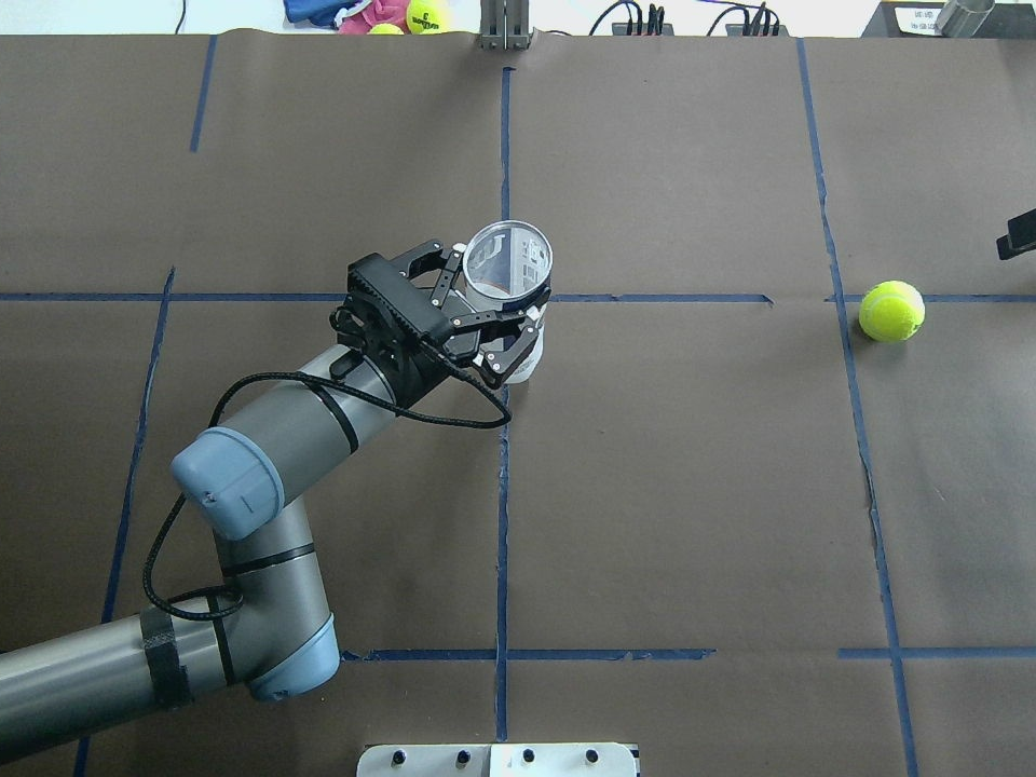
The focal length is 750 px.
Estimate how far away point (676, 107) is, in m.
0.995
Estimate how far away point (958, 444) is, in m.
0.837
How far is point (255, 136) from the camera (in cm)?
97.4
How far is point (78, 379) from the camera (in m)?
0.855
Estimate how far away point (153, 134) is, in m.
0.976
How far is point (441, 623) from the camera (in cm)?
76.5
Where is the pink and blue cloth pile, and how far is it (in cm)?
(342, 16), 115.9 cm
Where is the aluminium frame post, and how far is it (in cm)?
(504, 24), 99.1 cm
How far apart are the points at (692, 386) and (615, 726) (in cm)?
36.8
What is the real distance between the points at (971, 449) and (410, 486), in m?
0.618
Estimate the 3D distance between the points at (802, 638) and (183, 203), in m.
0.871
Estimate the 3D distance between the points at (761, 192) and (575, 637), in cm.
58.5
